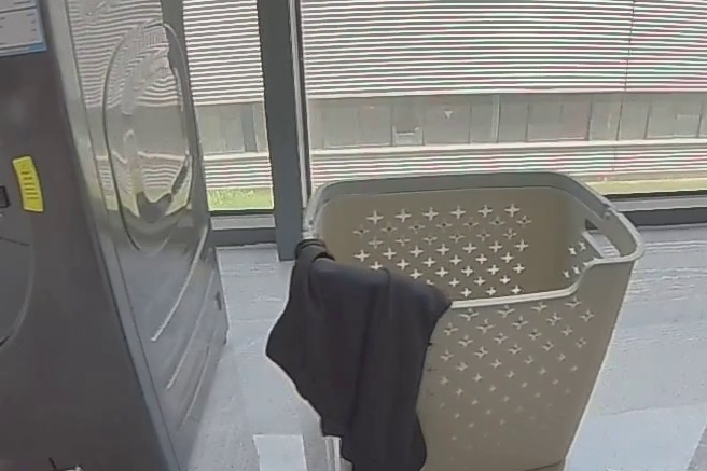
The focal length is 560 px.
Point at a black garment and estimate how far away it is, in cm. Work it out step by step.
Position in the image: (359, 363)
Edges: (265, 350), (418, 401)
Size in the image = sqrt((418 - 265)**2 + (401 - 350)**2) = 161 px
Actual size ~ 17.2 cm
Depth = focal length * actual size / size in the image = 560 * 17.2 / 161 = 59.8 cm
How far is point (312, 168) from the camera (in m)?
1.32
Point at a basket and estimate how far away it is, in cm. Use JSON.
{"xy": [509, 318], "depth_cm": 57.2}
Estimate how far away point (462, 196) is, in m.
0.78
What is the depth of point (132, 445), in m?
0.63
